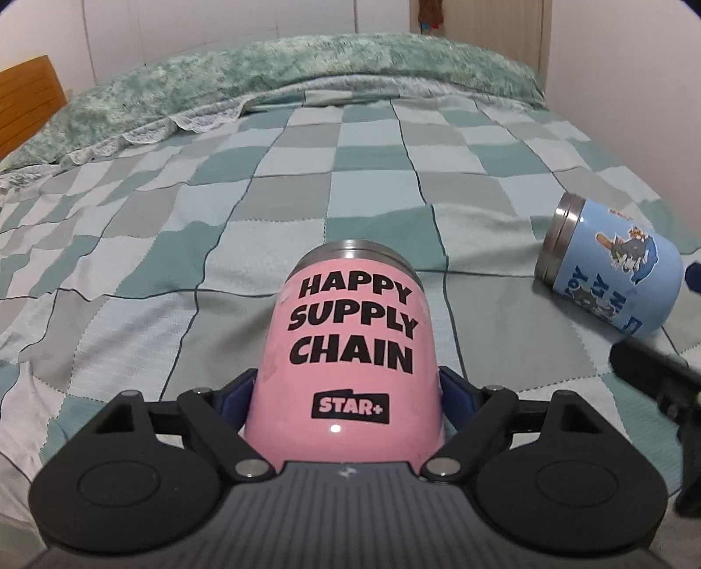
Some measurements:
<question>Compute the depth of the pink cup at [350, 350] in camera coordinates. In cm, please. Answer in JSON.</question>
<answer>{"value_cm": 11.0}</answer>
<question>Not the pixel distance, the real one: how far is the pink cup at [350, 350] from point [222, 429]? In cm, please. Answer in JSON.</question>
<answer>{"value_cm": 5.1}</answer>
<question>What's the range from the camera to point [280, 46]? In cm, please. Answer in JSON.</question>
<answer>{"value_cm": 63.6}</answer>
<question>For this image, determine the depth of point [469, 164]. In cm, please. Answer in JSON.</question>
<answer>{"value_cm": 39.0}</answer>
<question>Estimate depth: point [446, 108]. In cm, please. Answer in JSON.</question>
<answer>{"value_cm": 58.6}</answer>
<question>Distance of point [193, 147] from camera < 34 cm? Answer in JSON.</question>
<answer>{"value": false}</answer>
